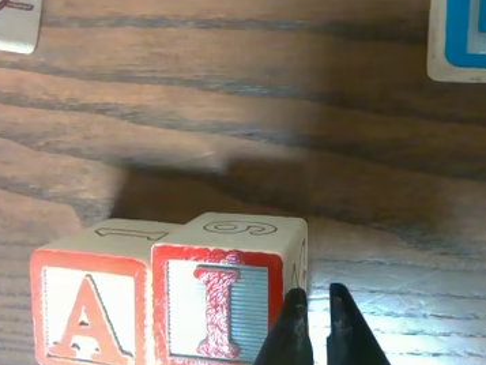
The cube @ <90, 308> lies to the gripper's left.
